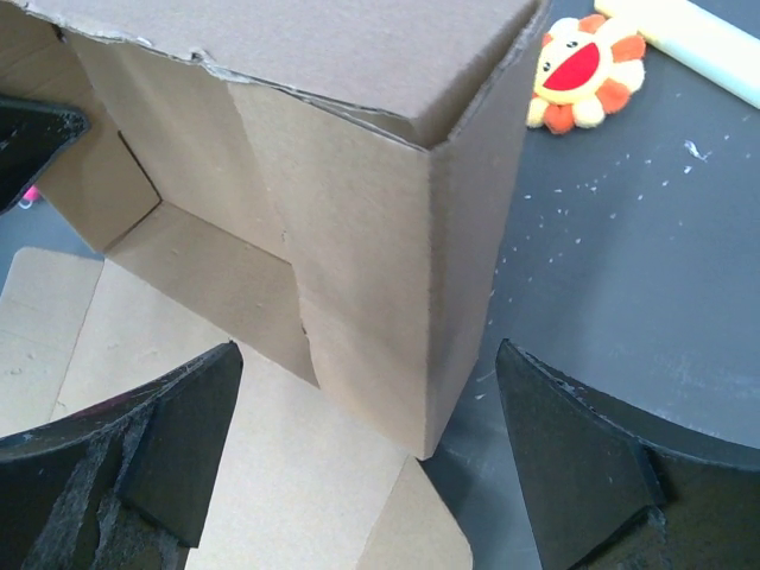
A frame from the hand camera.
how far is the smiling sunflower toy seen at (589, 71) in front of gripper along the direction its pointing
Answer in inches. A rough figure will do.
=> Approx. 6 in.
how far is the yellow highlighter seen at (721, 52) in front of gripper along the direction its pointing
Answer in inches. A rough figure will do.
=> Approx. 6 in.
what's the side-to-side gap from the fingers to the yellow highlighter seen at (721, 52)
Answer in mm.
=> Just about 167 mm right.
